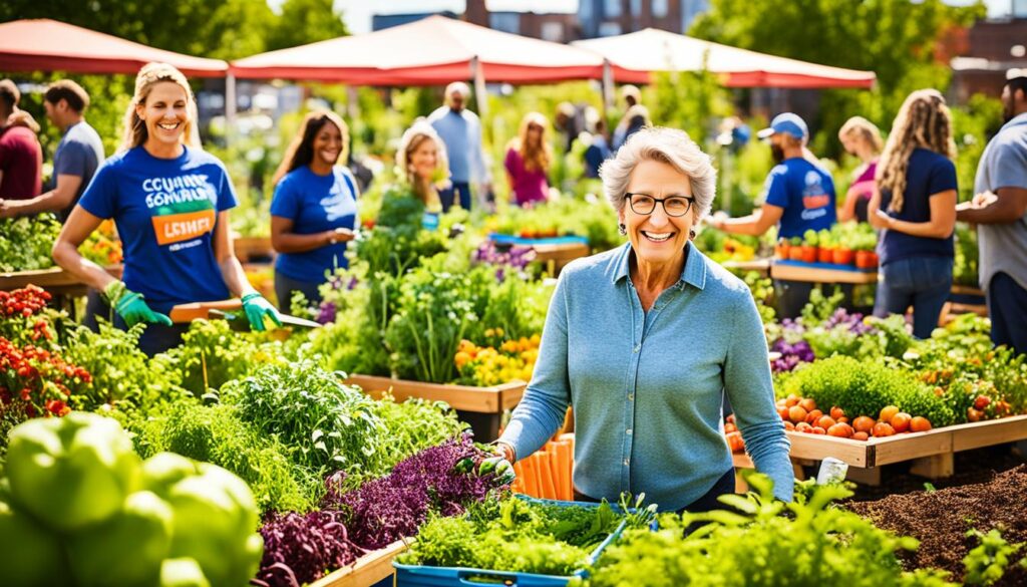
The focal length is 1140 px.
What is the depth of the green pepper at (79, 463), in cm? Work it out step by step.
Opposite edges: (5, 466), (138, 466)
Actual span ≈ 19.6 cm
Span in the image = 138 - 5 = 133 px
Distance from the camera = focal length × actual span / span in the image = 1140 × 19.6 / 133 = 168.0 cm
